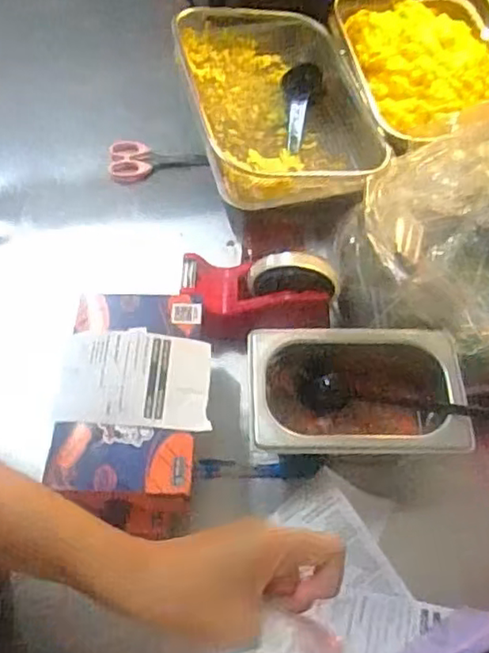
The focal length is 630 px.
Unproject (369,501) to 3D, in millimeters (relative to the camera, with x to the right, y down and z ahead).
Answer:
(109, 152, 557)

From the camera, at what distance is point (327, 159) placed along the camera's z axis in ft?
2.349

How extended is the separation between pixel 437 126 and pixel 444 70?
9.7 centimetres

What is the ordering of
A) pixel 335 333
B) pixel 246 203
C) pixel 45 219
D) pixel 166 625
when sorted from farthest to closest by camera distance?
pixel 45 219 → pixel 246 203 → pixel 335 333 → pixel 166 625

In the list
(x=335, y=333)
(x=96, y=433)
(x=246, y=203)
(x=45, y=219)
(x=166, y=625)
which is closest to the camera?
(x=166, y=625)

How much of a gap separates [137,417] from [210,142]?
307 millimetres

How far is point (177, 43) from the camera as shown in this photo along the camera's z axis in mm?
754

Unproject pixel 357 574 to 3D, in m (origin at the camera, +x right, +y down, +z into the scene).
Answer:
(0.091, 0.201, 0.519)

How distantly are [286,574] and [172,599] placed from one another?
2.47 inches

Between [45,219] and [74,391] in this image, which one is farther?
[45,219]

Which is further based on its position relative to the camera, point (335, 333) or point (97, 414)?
point (335, 333)

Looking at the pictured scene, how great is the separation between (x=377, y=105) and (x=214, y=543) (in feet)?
1.792

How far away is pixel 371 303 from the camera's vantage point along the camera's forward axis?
0.565 m

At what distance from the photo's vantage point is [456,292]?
22.06 inches

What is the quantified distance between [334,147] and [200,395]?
36.7 cm

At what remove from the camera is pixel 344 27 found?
768 mm

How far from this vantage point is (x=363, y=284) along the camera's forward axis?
0.589 m

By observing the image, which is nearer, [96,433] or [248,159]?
[96,433]

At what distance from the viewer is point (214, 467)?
1.865ft

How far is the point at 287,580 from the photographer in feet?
1.135

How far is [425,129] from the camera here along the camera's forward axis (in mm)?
662

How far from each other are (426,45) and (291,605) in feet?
2.094

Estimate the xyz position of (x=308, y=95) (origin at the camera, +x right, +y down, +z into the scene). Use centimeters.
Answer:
(7.7, -27.9, 75.6)
